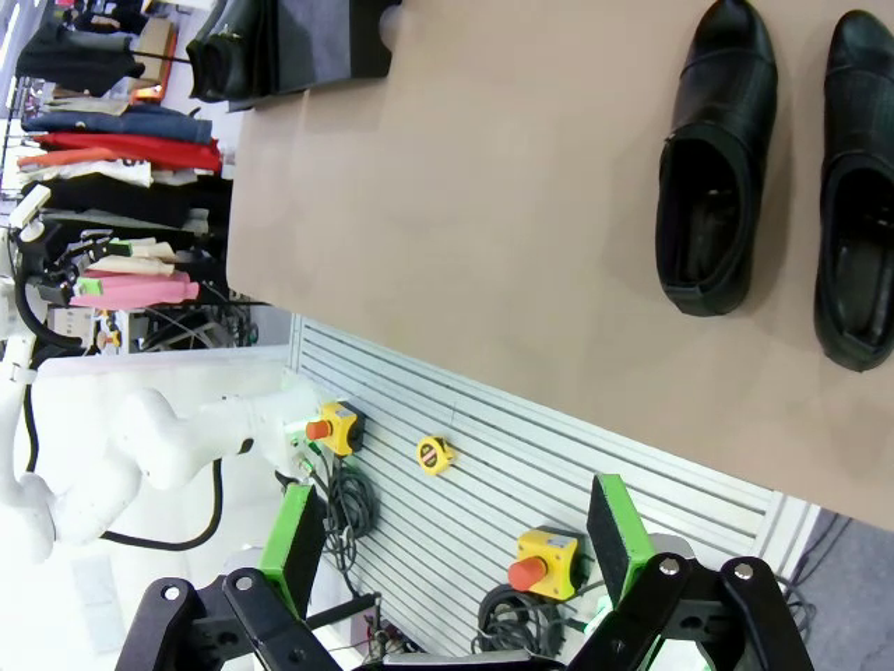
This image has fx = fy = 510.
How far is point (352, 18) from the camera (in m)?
0.574
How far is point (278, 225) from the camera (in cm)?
87.0
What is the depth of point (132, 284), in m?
1.617
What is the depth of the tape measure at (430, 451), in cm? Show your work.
Real size ≈ 6.0 cm
Edge pixels: (421, 440), (445, 468)
Size in pixels = sqrt((445 - 421)^2 + (468 - 440)^2) = 37 px
Distance = focal length * real size / size in pixels = 510 * 6.0 / 37 = 82.7 cm
